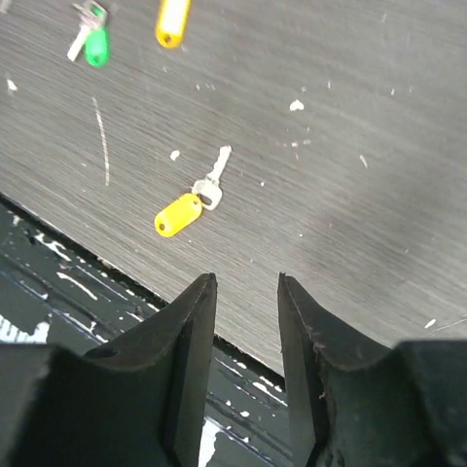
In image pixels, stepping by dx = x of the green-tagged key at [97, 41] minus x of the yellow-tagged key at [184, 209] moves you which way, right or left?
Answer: Left.
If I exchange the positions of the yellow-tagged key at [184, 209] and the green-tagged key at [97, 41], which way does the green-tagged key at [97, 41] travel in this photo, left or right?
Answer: Right.
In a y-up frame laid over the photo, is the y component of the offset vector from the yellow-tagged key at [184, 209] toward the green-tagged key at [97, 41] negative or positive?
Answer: Positive.
